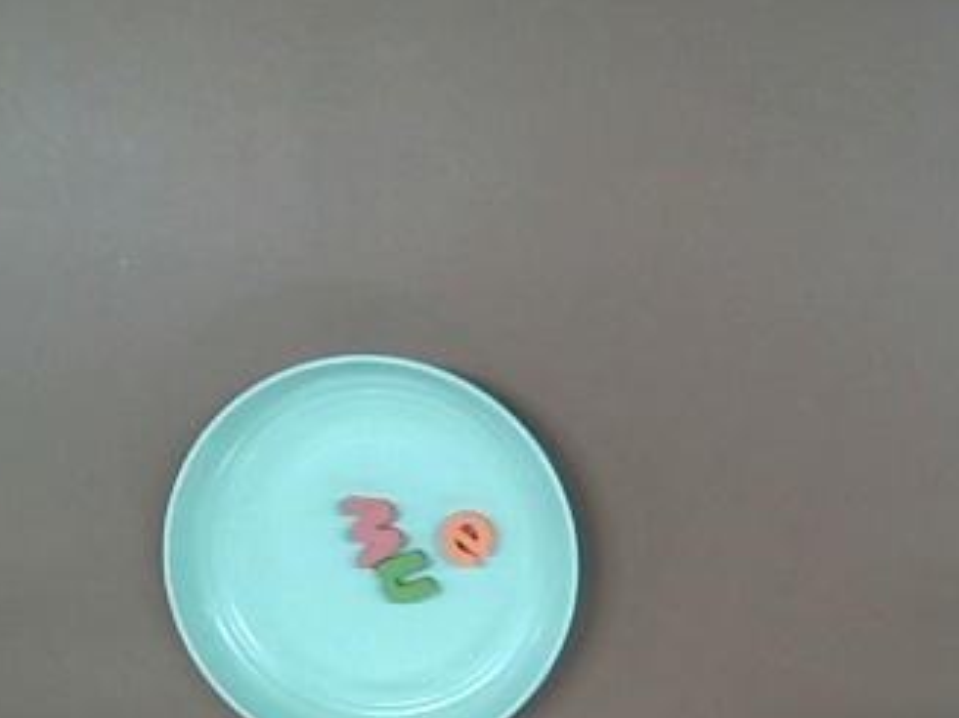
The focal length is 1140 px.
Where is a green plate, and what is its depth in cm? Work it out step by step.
Location: (271, 596)
Endpoints: (162, 559), (579, 559)
Span in pixels = 579 - 162 = 417 px
True span: about 20.0 cm
Depth = focal length * true span / span in pixels = 1140 * 20.0 / 417 = 54.7 cm
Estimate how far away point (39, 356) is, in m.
0.556
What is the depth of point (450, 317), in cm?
54.1
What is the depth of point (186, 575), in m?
0.550
